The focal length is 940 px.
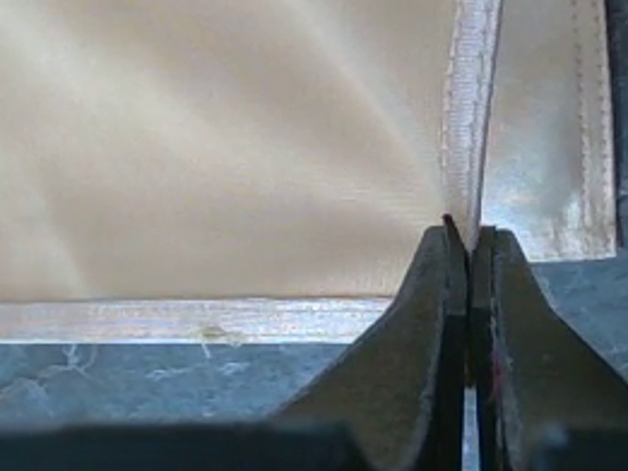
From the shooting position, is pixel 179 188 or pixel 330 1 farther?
pixel 179 188

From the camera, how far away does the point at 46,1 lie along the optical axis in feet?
0.746

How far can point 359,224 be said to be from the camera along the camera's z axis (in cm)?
22.6

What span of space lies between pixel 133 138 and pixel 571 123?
105 millimetres

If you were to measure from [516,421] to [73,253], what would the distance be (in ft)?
0.649

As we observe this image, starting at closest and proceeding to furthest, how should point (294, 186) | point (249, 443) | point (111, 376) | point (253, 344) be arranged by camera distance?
1. point (249, 443)
2. point (294, 186)
3. point (253, 344)
4. point (111, 376)

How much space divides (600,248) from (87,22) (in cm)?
13.0

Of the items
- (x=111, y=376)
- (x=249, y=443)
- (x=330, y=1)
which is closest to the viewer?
(x=249, y=443)

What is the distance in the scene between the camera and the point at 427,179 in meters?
0.214

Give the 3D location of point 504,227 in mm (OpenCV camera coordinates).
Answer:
(44, -2, 215)

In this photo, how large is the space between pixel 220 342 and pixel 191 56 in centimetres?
7.7

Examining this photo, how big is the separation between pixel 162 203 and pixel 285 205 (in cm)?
3.2

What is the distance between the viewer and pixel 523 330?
9.9 centimetres

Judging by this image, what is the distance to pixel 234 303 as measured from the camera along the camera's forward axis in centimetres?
24.8

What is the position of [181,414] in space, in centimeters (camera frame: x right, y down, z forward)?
(-3.5, 4.8, 27.6)

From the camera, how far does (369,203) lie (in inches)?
8.74

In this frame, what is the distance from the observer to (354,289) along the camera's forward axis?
0.766 feet

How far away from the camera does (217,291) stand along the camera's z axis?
9.78 inches

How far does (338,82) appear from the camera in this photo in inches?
8.31

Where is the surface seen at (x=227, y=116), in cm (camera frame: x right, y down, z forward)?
(-2.0, -2.8, 22.5)

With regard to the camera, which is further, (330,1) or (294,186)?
(294,186)

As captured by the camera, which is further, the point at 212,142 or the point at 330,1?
the point at 212,142
